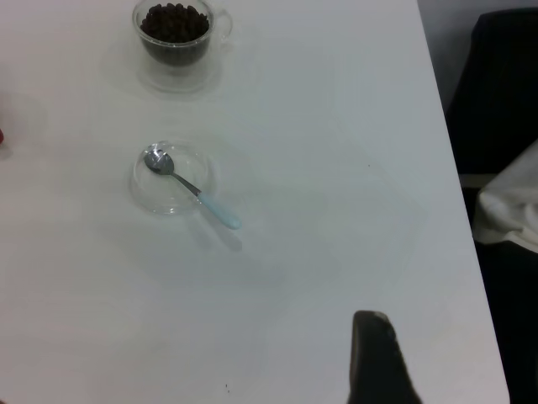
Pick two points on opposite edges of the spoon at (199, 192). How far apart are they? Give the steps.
Physical span ≈ 12.4 cm
Edge pixels: (147, 153), (240, 223)
Span in the image = √((240 - 147)² + (223 - 153)²) = 116 px
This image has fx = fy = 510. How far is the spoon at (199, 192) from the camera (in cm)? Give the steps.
Depth = focal length · physical span / span in the image = 510 · 12.4 / 116 = 54.5 cm
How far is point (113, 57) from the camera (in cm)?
61.2
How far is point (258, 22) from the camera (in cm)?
66.8
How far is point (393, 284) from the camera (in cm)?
50.0
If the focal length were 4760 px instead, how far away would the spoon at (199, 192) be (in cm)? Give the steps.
Depth = focal length · physical span / span in the image = 4760 · 12.4 / 116 = 508.8 cm
